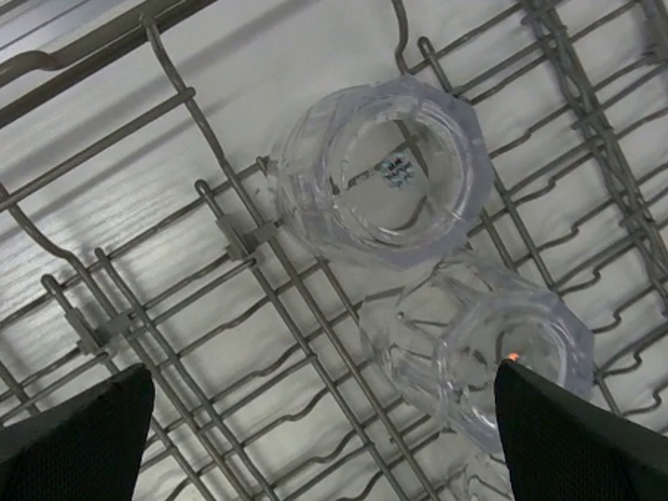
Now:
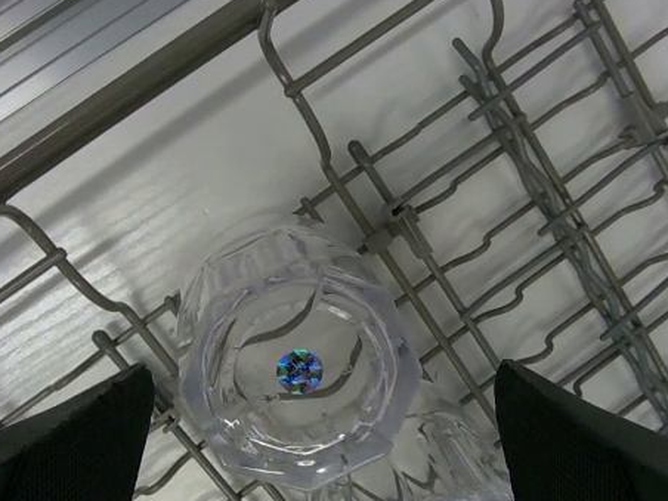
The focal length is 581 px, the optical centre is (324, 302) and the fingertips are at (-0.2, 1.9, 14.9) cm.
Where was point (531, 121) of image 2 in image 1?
[570, 35]
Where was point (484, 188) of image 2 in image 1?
[526, 90]
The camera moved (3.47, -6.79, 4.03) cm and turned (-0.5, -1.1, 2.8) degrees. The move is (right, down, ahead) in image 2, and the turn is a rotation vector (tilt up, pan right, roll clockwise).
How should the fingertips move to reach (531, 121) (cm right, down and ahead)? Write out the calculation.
Same point in image 1: (570, 35)
Lens distortion: small
Without the rotation = (570, 35) rotated by (0.5, 1.1, -2.8) degrees = (571, 14)
Disparity in y = 14 − 121 = -107 px
Pixels from centre = 14 − 302 = -288 px
Depth = (focal length × move down − pixels from centre × move ahead) / disparity = (581 × (-6.79) − (-288) × 4.03) / (-107) = (-3944.99 − (-1160.64)) / (-107) = -2784.35 / (-107) = 26.0 cm
Right of the camera = (x − centre x) × depth / focal length = (531 − 324) × 26.0 / 581 = 9.3 cm
Down from the camera = (y − centre y) × depth / focal length = (121 − 302) × 26.0 / 581 = -8.1 cm
Offset = (right, down, depth) − fingertips = (9.3, -8.1, 26.0) − (-0.2, 1.9, 14.9) = (9.5, -10.0, 11.1) cm
Between the fingers? no
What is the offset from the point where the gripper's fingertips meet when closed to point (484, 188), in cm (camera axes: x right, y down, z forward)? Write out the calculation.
Same point in image 1: (526, 90)
Lens distortion: small
Without the rotation = (526, 90) rotated by (0.5, 1.1, -2.8) degrees = (528, 73)
Disparity in y = 73 − 188 = -115 px
Pixels from centre = 73 − 302 = -229 px
Depth = (focal length × move down − pixels from centre × move ahead) / disparity = (581 × (-6.79) − (-229) × 4.03) / (-115) = (-3944.99 − (-922.87)) / (-115) = -3022.12 / (-115) = 26.3 cm
Right of the camera = (x − centre x) × depth / focal length = (484 − 324) × 26.3 / 581 = 7.2 cm
Down from the camera = (y − centre y) × depth / focal length = (188 − 302) × 26.3 / 581 = -5.2 cm
Offset = (right, down, depth) − fingertips = (7.2, -5.2, 26.3) − (-0.2, 1.9, 14.9) = (7.4, -7.1, 11.4) cm
Between the fingers? no
